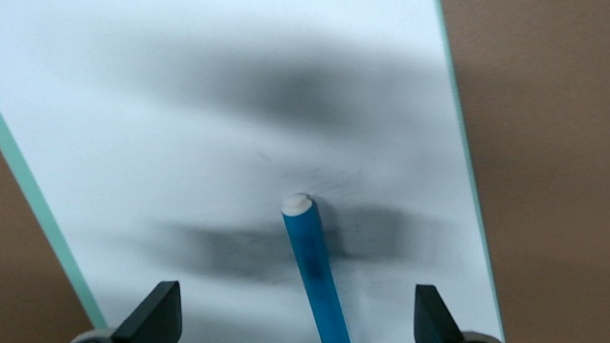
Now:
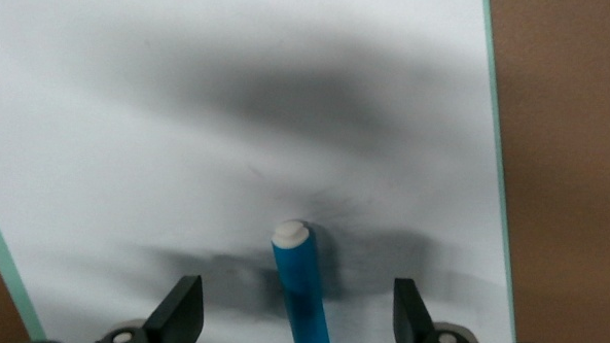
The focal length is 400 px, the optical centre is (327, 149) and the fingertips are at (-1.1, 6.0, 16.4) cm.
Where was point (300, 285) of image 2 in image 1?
[309, 250]
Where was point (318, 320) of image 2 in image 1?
[327, 281]
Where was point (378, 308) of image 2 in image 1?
[375, 264]
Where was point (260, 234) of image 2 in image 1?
[272, 207]
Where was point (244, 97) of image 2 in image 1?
[246, 94]
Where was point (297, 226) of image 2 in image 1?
[302, 197]
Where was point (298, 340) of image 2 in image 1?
[313, 301]
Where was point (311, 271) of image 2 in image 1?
[317, 236]
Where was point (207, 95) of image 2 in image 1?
[214, 94]
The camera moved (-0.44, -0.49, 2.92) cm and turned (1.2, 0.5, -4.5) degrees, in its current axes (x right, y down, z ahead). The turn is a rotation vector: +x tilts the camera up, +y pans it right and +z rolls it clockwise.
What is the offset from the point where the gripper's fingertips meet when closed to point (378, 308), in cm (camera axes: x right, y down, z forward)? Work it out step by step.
Same point in image 1: (375, 264)
Lens distortion: small
Without the rotation = (375, 264) rotated by (-1.2, -0.5, 4.5) degrees = (362, 276)
Shift in y = 276 - 308 = -32 px
Pixels from centre = 276 - 149 = 127 px
Depth = (focal length * move down - pixels from centre * move ahead) / shift = (400 * (-0.49) - 127 * 2.92) / (-32) = (-196 - 370.84) / (-32) = -566.84 / (-32) = 17.7 cm
Right of the camera = (x - centre x) * depth / focal length = (378 - 327) * 17.7 / 400 = 2.3 cm
Down from the camera = (y - centre y) * depth / focal length = (308 - 149) * 17.7 / 400 = 7.0 cm
Offset = (right, down, depth) - fingertips = (2.3, 7.0, 17.7) - (-1.1, 6.0, 16.4) = (3.4, 1.0, 1.3) cm
Between the fingers? maybe
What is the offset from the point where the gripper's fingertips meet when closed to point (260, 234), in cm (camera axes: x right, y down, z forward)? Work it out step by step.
Same point in image 1: (272, 207)
Lens distortion: small
Without the rotation = (272, 207) rotated by (-1.2, -0.5, 4.5) degrees = (264, 211)
Shift in y = 211 - 234 = -23 px
Pixels from centre = 211 - 149 = 62 px
Depth = (focal length * move down - pixels from centre * move ahead) / shift = (400 * (-0.49) - 62 * 2.92) / (-23) = (-196 - 181.04) / (-23) = -377.04 / (-23) = 16.4 cm
Right of the camera = (x - centre x) * depth / focal length = (260 - 327) * 16.4 / 400 = -2.7 cm
Down from the camera = (y - centre y) * depth / focal length = (234 - 149) * 16.4 / 400 = 3.5 cm
Offset = (right, down, depth) - fingertips = (-2.7, 3.5, 16.4) - (-1.1, 6.0, 16.4) = (-1.6, -2.5, 0.0) cm
Between the fingers? no
